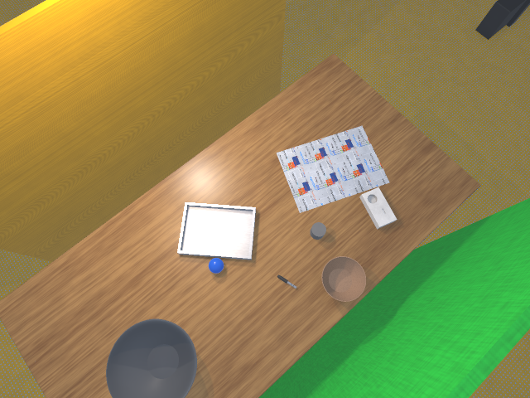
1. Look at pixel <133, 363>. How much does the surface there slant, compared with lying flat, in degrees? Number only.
46
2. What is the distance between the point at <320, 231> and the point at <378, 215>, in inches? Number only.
7.2
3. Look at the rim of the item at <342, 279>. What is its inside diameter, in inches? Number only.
4.5
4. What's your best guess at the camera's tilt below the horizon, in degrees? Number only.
72
